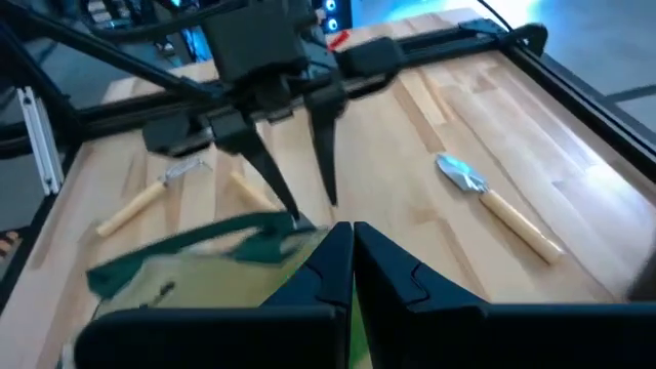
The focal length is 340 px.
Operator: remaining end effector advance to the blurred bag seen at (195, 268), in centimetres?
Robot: The blurred bag seen at (195, 268) is 7.8 cm ahead.
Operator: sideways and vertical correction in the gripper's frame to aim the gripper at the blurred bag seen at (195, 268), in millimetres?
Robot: The sideways and vertical offset from the gripper's axis to the blurred bag seen at (195, 268) is 92 mm left and 66 mm down.
